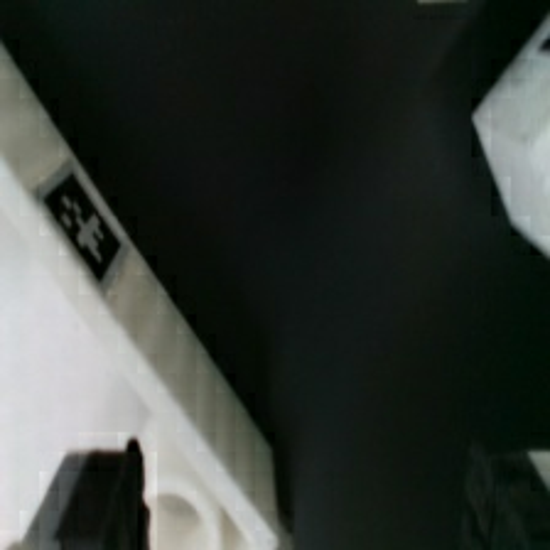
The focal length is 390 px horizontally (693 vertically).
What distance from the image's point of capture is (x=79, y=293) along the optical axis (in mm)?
110

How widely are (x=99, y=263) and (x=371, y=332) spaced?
10.0 cm

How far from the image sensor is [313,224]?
0.143 m

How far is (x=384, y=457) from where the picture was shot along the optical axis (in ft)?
0.547

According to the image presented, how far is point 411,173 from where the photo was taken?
0.143 m

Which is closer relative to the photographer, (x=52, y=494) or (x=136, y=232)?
(x=52, y=494)

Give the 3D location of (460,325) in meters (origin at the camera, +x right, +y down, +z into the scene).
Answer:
(0.073, 0.012, 0.157)

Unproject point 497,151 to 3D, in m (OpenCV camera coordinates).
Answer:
(0.074, -0.023, 0.132)

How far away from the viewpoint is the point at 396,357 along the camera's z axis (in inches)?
6.21

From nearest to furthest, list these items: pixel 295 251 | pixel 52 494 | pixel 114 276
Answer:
pixel 52 494
pixel 114 276
pixel 295 251

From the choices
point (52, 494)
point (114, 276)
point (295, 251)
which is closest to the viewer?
point (52, 494)

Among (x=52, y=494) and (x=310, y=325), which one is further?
(x=310, y=325)

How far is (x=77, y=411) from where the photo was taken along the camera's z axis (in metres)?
0.148

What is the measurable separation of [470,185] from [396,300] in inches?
1.41

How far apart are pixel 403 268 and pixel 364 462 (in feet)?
0.167

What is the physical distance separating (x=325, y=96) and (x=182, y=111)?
0.049m

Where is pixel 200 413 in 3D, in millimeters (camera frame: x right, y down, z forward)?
(-26, 27, 130)

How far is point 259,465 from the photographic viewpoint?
148 mm

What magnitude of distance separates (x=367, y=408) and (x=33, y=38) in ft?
0.466

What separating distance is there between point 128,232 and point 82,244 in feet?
0.080

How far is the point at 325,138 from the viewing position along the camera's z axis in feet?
0.452

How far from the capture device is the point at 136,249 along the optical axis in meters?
0.140

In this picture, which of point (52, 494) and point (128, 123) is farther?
point (128, 123)
